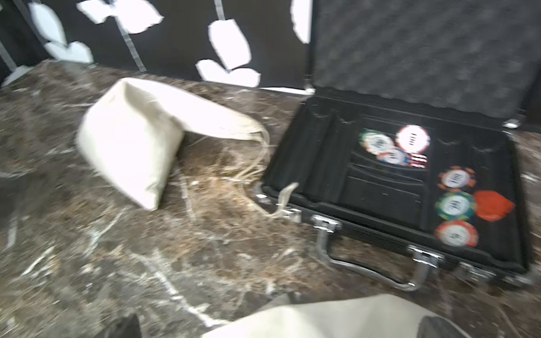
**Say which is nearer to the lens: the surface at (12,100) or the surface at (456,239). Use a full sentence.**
Of the surface at (456,239) and the surface at (12,100), the one nearer the lens is the surface at (456,239).

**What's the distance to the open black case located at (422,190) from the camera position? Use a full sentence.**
The photo places the open black case located at (422,190) at a depth of 35.9 cm.

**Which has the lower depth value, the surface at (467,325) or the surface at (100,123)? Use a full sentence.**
Comparing how far the surface at (467,325) and the surface at (100,123) are from the camera, the nearer is the surface at (467,325).

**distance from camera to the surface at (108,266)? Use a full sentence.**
From the lens, the surface at (108,266) is about 34.9 cm away.

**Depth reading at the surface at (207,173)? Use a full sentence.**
The camera depth at the surface at (207,173) is 42.8 cm.

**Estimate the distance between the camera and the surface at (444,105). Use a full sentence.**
From the viewpoint of this photo, the surface at (444,105) is 40.7 cm away.

